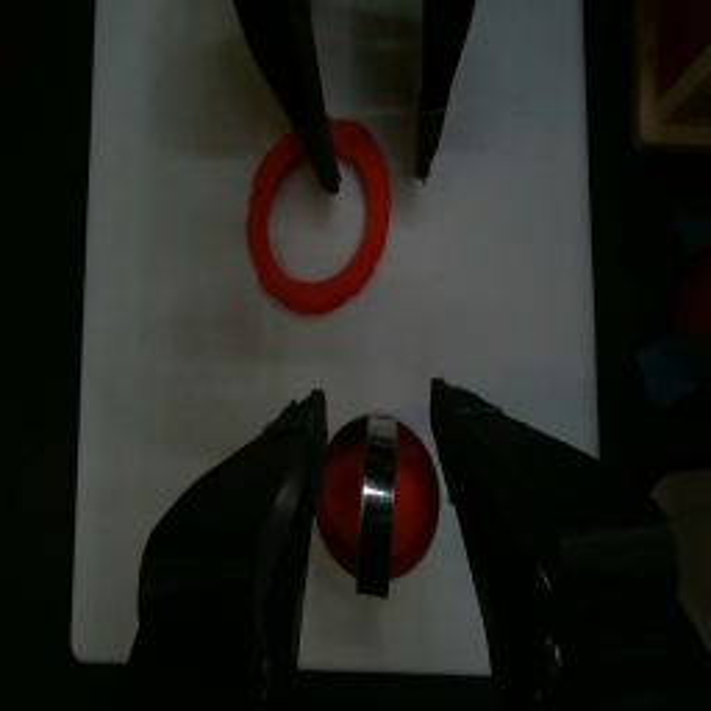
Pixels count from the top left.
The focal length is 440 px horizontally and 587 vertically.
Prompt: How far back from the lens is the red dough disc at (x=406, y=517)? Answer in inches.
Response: 6.5

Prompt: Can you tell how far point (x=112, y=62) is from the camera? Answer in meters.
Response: 0.222

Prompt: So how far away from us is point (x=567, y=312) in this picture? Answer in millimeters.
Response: 205

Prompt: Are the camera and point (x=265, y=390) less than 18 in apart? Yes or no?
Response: Yes

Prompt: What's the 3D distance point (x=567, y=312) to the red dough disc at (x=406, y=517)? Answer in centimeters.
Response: 11.0

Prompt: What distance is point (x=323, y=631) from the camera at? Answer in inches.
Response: 7.8

